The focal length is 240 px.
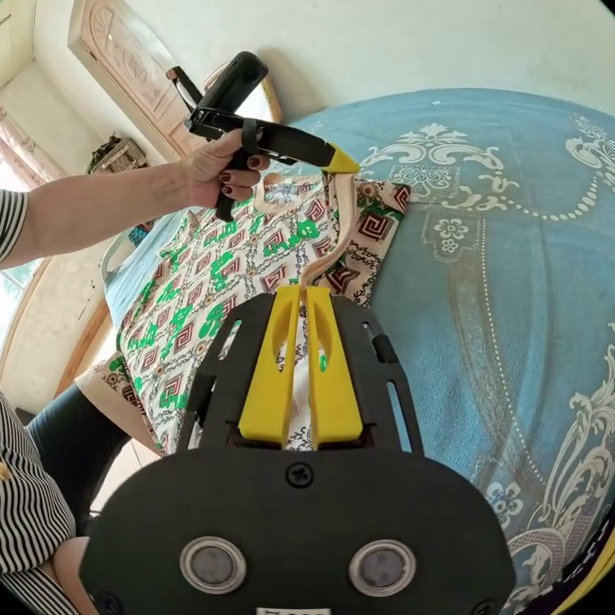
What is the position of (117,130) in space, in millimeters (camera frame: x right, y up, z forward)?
(-1823, 1684, 1389)

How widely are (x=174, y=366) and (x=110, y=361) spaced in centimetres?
22.9

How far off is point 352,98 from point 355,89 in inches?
1.34

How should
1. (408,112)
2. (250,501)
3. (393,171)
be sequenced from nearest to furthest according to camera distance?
(250,501)
(393,171)
(408,112)

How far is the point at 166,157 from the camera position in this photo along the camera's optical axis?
5.017 ft

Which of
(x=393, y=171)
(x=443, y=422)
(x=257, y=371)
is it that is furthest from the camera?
(x=393, y=171)

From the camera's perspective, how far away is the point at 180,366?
11.46 inches

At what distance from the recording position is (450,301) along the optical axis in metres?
0.184

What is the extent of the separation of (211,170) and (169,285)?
314 mm

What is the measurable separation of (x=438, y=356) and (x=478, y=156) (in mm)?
307

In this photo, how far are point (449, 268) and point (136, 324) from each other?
1.802ft

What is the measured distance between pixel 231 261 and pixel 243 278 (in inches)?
2.79

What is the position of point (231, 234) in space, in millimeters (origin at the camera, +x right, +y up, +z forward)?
(-149, 142, 432)

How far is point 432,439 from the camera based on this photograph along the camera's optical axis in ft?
0.456

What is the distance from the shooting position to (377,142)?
1.236ft

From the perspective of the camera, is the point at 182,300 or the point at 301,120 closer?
the point at 182,300

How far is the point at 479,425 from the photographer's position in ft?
0.420

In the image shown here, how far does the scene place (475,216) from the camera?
212mm

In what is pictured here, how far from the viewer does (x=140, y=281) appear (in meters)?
0.555

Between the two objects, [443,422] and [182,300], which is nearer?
[443,422]

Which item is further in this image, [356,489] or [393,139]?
[393,139]

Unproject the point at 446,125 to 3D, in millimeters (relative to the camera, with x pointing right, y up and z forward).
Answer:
(267, 334, 315)

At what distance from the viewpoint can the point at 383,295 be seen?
217 millimetres
